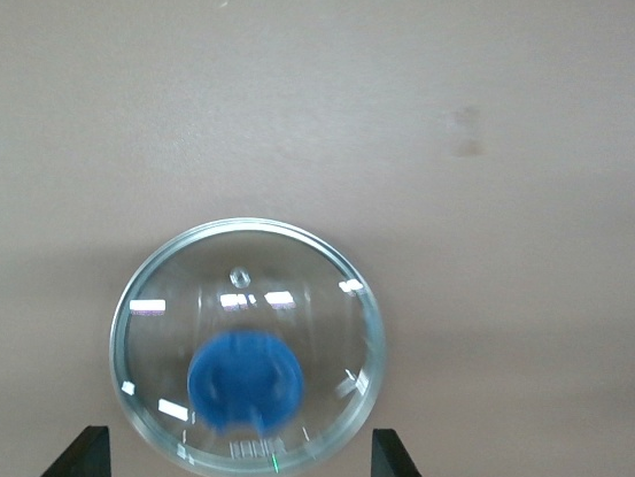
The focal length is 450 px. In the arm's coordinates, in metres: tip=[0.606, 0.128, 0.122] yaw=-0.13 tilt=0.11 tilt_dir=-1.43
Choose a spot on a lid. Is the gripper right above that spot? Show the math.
Lid: pixel (246, 291)
Going straight down, the gripper lands at: (248, 345)
Offset right in the picture: about -0.001 m
Offset up in the picture: about 0.025 m
Picture right, in the arm's axes = (cos(yaw), sin(yaw)) = (cos(-0.13), sin(-0.13)) = (0.992, -0.130)
Picture up, in the arm's axes = (-sin(yaw), cos(yaw)) = (0.130, 0.992)
Move = offset right * picture right + offset up * picture up = -0.001 * (0.992, -0.130) + 0.025 * (0.130, 0.992) = (0.002, 0.025) m
Goal = tip + move = (0.606, 0.128) + (0.002, 0.025) = (0.608, 0.153) m
Distance to move = sqrt(0.002^2 + 0.025^2) = 0.025 m
Lined up (within 0.02 m)? 0.025 >= 0.02, so no
